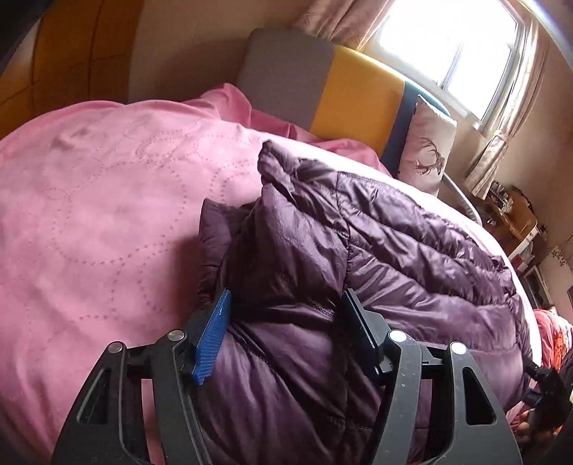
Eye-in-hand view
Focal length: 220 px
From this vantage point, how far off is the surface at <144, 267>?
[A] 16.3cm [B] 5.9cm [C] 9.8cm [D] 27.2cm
[A]
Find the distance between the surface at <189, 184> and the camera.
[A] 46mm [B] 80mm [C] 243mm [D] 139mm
[C]
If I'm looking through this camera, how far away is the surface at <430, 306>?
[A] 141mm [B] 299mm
[A]
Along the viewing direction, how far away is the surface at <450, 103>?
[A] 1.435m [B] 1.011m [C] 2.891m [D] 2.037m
[B]
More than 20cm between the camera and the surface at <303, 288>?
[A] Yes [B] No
[B]
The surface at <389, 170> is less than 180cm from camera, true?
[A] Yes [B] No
[A]
